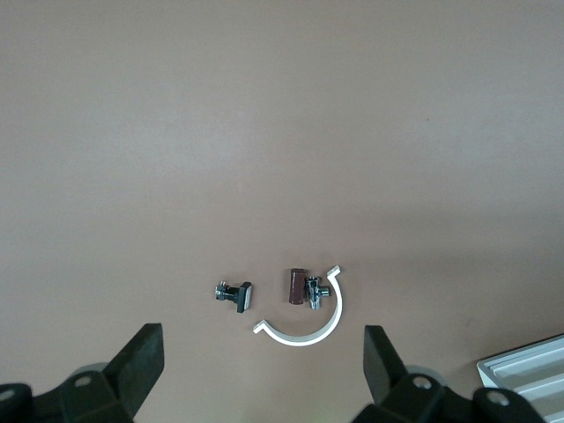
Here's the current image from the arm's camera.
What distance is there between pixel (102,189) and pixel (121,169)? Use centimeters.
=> About 5.4 cm.
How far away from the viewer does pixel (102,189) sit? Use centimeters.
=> About 64.0 cm.
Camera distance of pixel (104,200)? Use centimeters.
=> About 64.3 cm.
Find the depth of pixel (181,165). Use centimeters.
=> About 62.8 cm.
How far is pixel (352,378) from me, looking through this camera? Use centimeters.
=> About 66.5 cm.
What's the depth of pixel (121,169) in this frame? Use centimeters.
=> About 63.4 cm.
